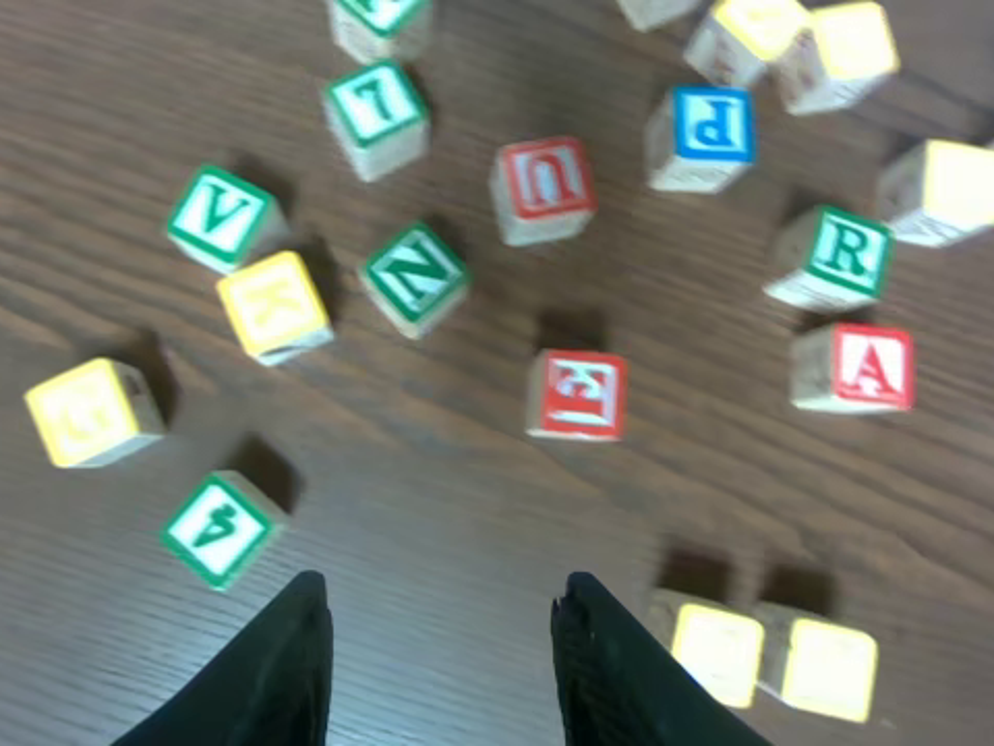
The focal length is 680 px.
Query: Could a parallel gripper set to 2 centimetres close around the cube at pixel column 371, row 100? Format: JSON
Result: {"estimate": false}
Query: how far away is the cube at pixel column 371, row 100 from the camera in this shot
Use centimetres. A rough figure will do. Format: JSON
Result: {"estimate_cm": 25}
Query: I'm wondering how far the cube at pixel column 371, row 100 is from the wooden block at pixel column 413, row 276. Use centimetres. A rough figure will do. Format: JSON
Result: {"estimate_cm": 7}
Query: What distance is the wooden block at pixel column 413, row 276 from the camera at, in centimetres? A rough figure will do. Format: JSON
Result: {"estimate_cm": 24}
